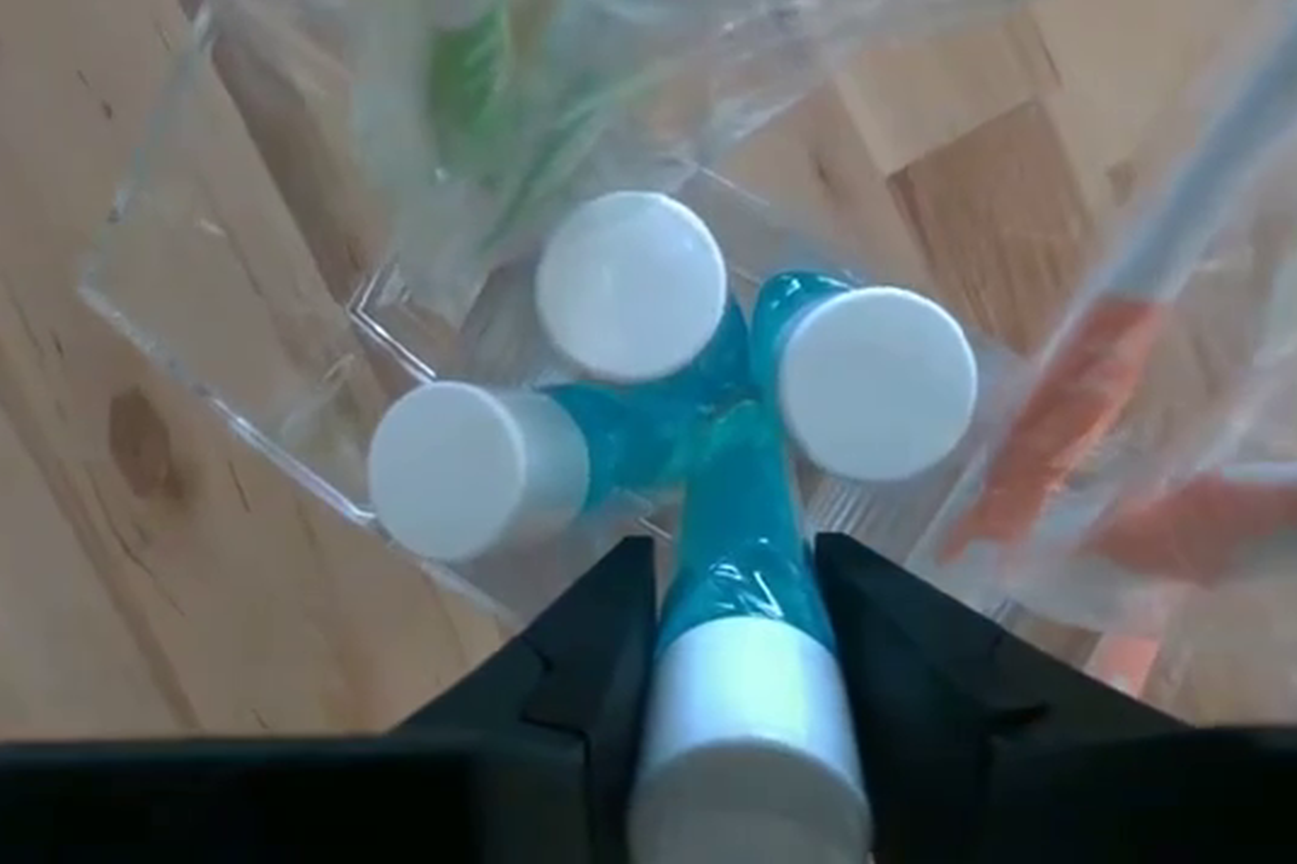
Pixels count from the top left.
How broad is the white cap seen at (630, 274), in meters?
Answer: 0.024m.
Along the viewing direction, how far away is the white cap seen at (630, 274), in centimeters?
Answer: 9.6cm.
